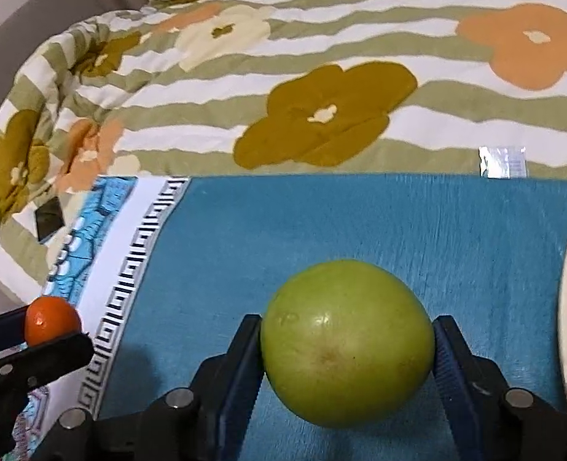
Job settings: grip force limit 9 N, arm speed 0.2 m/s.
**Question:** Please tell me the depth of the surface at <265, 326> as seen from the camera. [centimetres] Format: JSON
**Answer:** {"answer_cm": 10.7}

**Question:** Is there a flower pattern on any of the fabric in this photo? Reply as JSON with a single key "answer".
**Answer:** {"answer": "yes"}

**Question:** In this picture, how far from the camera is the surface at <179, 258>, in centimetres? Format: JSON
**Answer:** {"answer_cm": 25.0}

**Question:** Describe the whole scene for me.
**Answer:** A round green fruit sits between the black fingers of a gripper, above a blue cloth. Behind it is a striped fabric with large mustard and orange flowers, and a white strip with black and blue patterns runs down the left side. A small orange-red round object is at the left edge, next to a black part, and the edge of something pale shows at the right.

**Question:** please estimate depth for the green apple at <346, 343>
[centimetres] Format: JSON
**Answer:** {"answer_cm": 9.0}

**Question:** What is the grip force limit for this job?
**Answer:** The grip force limit is 9 N.

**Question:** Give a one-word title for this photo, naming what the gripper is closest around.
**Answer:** Fruit

